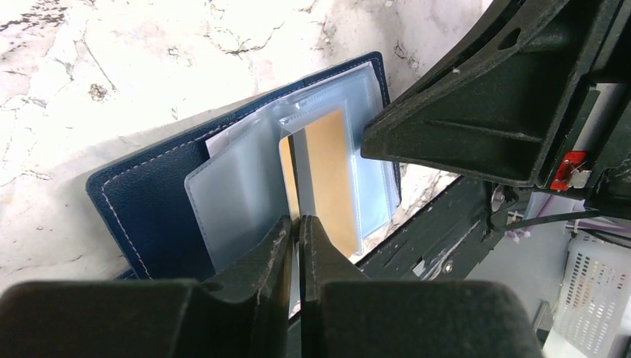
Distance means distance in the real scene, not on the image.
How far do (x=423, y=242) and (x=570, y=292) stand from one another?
69.1 cm

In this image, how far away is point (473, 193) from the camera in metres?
0.328

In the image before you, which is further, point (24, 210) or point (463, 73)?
point (463, 73)

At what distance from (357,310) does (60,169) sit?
0.116 metres

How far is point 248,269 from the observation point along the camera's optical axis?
8.6 cm

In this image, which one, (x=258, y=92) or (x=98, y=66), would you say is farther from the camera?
(x=258, y=92)

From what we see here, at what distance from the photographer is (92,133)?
0.112 meters

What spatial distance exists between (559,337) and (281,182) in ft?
3.212

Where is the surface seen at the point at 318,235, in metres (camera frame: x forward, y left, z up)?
(0.115, -0.001, -0.019)

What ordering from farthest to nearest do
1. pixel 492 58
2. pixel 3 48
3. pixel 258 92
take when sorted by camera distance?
pixel 258 92
pixel 492 58
pixel 3 48

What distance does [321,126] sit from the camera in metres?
0.156

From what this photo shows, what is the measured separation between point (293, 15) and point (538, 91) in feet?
0.358

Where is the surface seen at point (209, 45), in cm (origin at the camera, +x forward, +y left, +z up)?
(13.1, 4.1, 5.2)

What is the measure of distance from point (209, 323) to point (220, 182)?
9.6cm

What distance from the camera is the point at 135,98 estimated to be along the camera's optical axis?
118mm

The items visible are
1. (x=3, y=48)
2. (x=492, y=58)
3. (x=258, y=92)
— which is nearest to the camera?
(x=3, y=48)

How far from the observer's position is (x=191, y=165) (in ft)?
0.429

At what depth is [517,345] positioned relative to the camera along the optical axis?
30 mm

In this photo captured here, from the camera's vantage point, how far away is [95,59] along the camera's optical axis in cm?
10.8

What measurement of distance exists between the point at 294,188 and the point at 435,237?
0.192 m

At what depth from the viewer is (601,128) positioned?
0.421 feet

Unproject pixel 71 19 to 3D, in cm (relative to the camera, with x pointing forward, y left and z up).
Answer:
(10.2, 7.4, 4.9)

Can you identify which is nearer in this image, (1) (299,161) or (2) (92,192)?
(2) (92,192)
